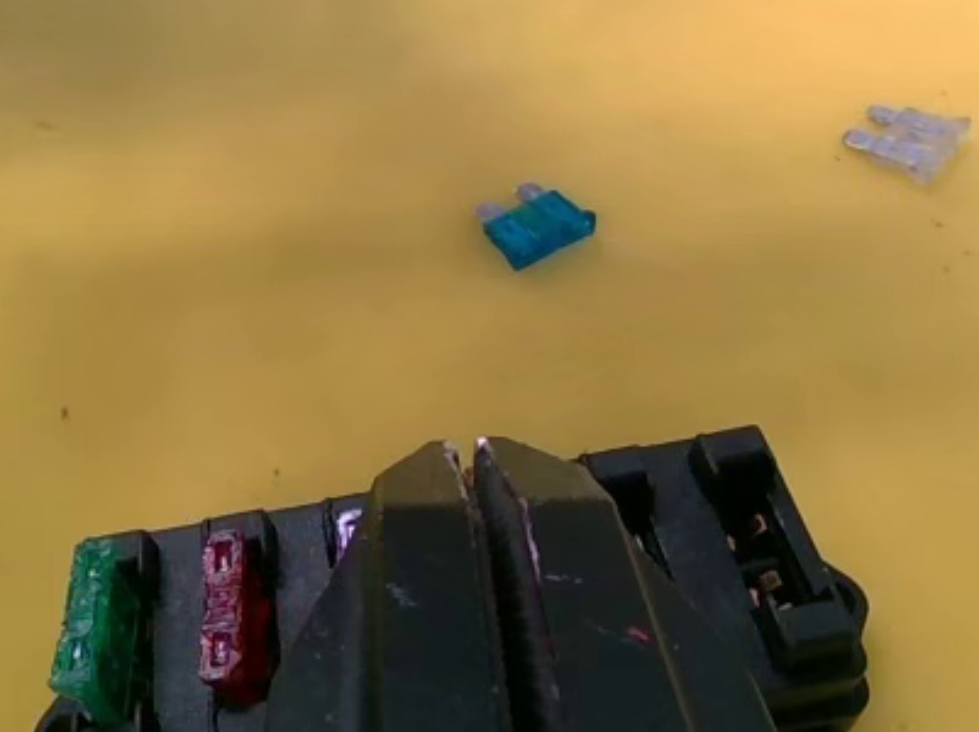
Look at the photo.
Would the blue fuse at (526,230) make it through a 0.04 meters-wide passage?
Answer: yep
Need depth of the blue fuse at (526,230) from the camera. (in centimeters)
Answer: 17.9 centimeters
